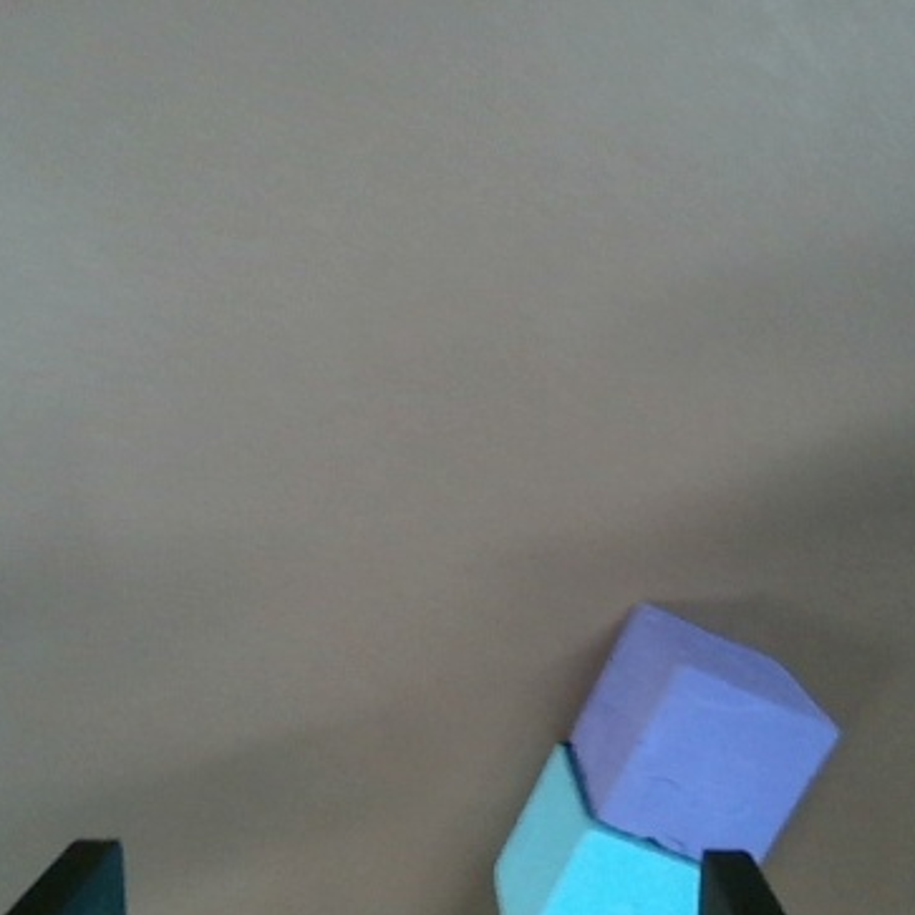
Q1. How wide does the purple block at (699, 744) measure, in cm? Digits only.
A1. 7.8

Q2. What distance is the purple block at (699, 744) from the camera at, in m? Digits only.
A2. 0.308

